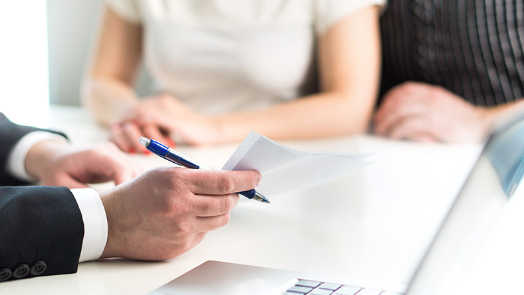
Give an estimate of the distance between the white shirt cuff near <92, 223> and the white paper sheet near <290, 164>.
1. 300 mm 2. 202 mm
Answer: 2. 202 mm
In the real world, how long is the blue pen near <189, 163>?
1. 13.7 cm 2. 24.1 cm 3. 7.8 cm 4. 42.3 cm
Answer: 1. 13.7 cm
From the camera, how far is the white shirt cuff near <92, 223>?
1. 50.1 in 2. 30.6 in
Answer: 2. 30.6 in
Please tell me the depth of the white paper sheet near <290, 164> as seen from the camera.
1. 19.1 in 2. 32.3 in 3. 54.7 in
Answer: 2. 32.3 in
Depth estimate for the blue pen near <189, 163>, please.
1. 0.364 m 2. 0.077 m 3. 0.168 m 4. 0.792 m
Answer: 4. 0.792 m
